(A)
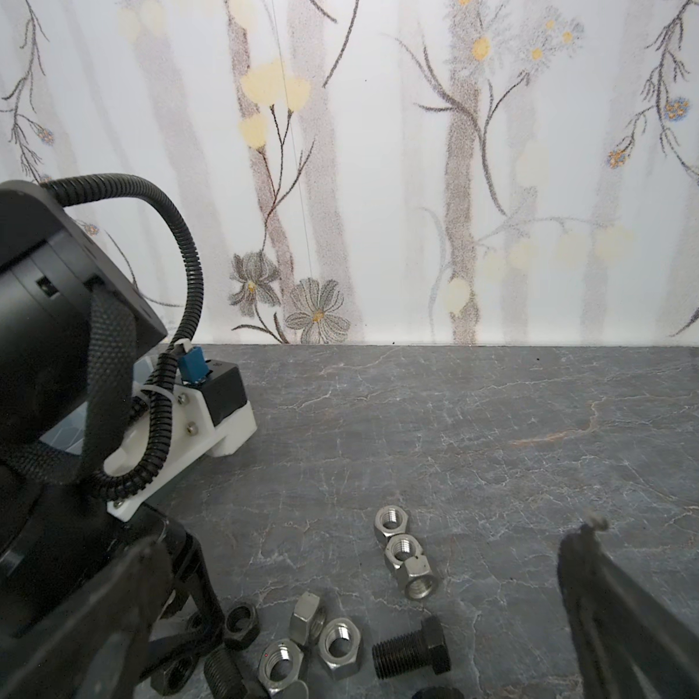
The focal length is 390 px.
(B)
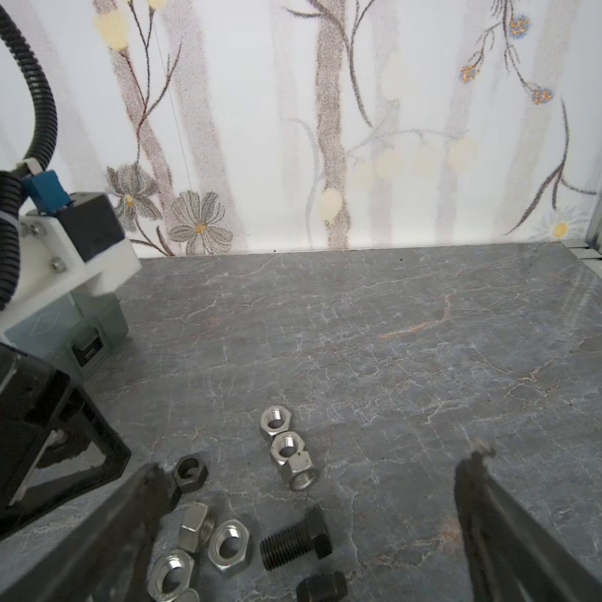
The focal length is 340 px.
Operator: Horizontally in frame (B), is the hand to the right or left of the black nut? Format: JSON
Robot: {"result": "right"}
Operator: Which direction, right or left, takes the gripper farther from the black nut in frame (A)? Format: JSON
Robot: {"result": "right"}
